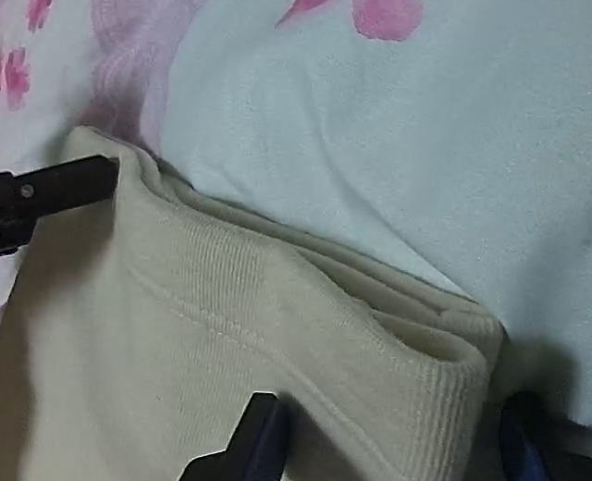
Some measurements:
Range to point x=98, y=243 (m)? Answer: Maybe 0.201 metres.
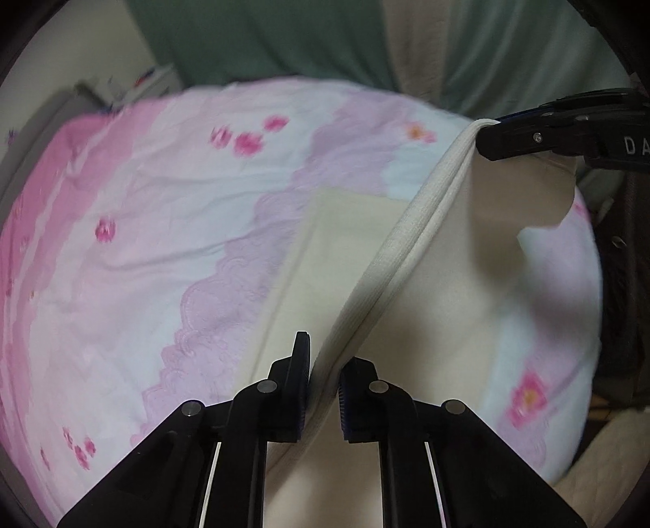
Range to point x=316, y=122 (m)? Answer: Maybe 0.319 metres.
